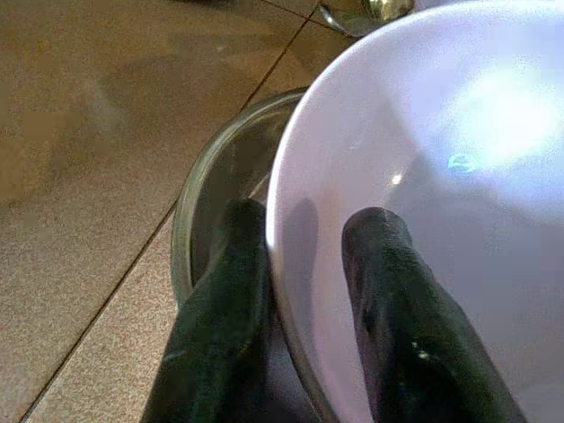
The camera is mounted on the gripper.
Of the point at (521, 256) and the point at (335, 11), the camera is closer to the point at (521, 256).
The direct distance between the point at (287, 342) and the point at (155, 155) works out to 12.4 cm.
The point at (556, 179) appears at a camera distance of 12.9 cm.
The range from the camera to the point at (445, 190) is 13.8 cm.
